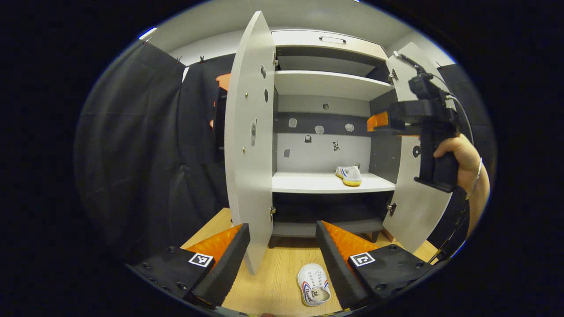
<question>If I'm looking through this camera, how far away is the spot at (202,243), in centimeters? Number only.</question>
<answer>8.5</answer>
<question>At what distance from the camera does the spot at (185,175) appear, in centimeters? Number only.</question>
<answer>79.9</answer>
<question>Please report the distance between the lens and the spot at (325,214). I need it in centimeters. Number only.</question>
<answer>58.4</answer>
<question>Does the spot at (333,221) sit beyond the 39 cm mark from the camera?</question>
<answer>yep</answer>
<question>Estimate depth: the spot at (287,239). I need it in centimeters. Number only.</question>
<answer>55.9</answer>
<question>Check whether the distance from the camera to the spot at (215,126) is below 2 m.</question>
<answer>yep</answer>
